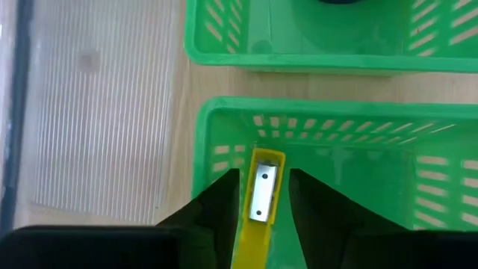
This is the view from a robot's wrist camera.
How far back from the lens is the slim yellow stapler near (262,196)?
Close to 12.1 cm.
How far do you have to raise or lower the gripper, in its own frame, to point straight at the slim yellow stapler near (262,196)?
Around 1.4 cm down, I think.
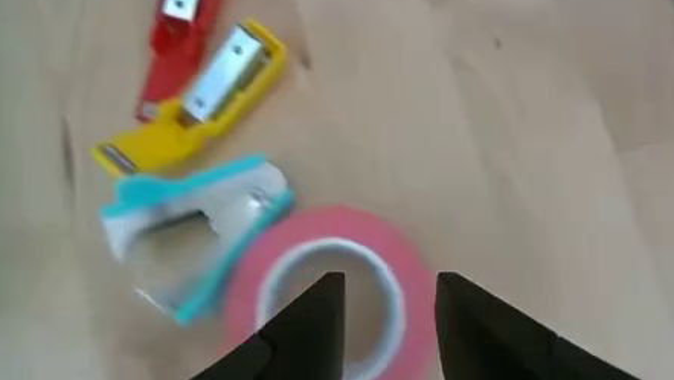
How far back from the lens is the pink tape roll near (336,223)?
Close to 16.4 cm.
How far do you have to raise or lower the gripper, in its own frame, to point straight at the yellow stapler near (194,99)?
Around 3.3 cm up, I think.
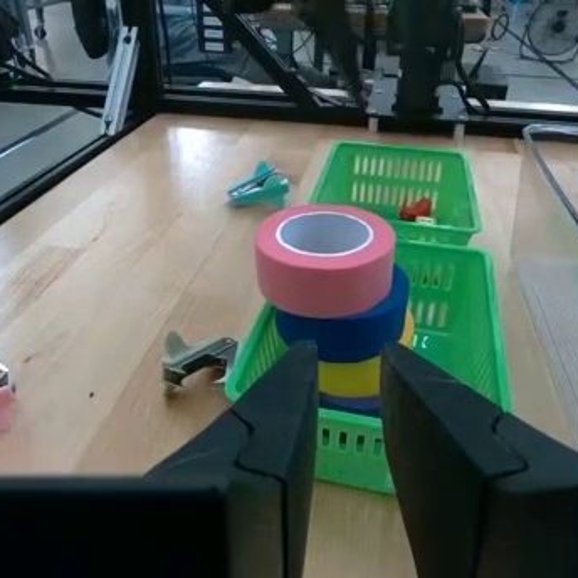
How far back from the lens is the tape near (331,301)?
Close to 21.9 cm.
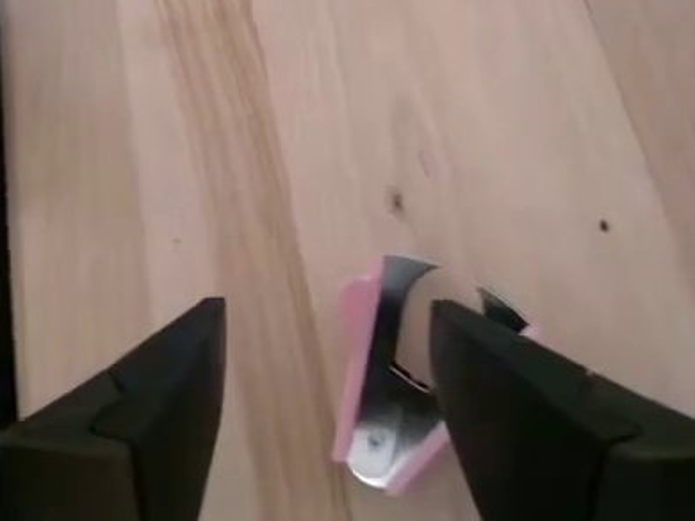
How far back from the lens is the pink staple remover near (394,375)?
Close to 13.9 cm.
